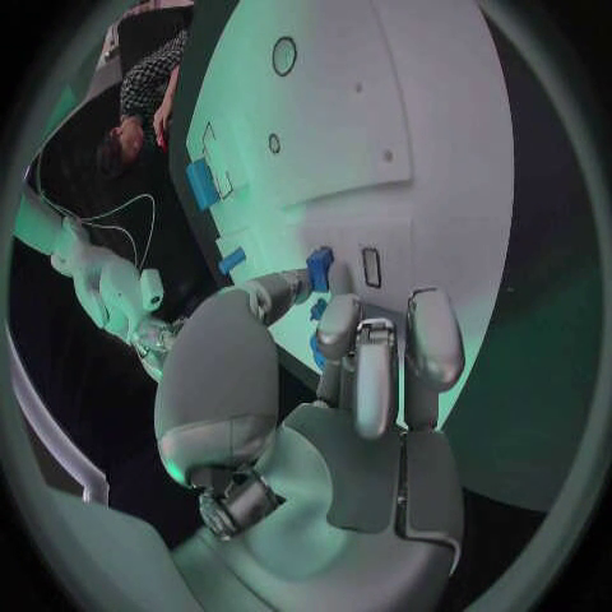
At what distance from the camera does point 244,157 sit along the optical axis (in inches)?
5.34

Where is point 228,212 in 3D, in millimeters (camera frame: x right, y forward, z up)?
(-115, 218, 108)

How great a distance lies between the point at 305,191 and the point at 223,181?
0.357 ft

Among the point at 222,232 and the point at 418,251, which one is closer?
the point at 418,251

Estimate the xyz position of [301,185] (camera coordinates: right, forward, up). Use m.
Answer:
(-0.005, 0.110, 0.068)

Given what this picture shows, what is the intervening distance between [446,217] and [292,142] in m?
0.10

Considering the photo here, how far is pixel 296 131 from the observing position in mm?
89

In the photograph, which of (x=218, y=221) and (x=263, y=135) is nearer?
(x=263, y=135)

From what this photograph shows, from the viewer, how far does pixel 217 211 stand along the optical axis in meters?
0.25

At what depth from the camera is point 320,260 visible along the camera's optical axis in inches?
4.61

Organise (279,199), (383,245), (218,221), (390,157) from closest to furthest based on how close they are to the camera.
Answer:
1. (390,157)
2. (383,245)
3. (279,199)
4. (218,221)

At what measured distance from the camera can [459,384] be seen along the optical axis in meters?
0.10

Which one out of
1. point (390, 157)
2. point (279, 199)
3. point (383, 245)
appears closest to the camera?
point (390, 157)

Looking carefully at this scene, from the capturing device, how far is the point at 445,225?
6.7cm

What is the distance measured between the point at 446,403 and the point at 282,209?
8.13 inches

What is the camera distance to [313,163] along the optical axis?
0.10 m

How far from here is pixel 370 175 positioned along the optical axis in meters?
0.08

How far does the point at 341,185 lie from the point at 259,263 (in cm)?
15.3

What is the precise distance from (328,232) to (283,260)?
72mm

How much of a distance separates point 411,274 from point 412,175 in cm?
4.5

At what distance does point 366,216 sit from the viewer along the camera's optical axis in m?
0.10

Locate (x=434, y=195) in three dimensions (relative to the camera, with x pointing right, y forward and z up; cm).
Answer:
(6.1, 6.4, 4.3)
